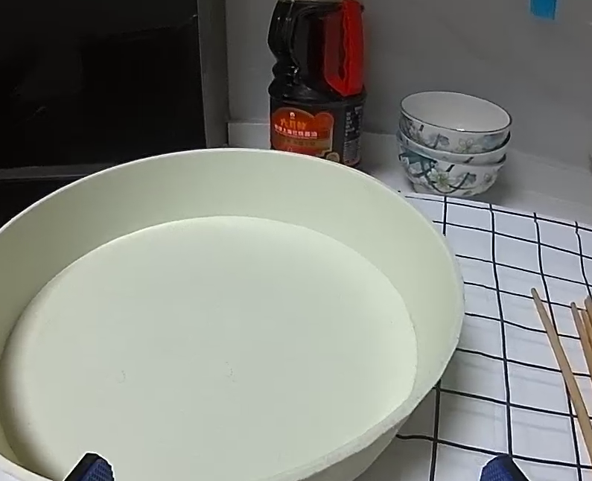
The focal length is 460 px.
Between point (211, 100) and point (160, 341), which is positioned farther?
point (211, 100)

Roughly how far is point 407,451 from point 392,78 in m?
0.421

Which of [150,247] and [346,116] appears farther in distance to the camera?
[346,116]

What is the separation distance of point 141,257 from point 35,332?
0.324ft

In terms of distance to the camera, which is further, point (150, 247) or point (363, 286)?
point (150, 247)

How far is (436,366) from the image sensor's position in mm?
171

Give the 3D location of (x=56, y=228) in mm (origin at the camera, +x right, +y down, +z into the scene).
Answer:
(-176, -16, 306)

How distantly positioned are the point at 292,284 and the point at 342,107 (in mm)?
211

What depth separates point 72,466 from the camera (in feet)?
0.594

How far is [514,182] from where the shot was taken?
0.519 meters

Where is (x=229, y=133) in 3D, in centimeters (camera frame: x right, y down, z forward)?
(-8.3, -13.8, 56.9)

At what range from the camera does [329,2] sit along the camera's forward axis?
39.1 centimetres

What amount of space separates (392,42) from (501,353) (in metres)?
0.365

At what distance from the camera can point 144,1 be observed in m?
0.422

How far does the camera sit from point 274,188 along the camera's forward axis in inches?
14.10

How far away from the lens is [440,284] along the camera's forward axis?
236mm

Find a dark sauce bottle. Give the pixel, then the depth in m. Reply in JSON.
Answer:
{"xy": [318, 71], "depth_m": 0.424}

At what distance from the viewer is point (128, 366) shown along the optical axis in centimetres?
24.0
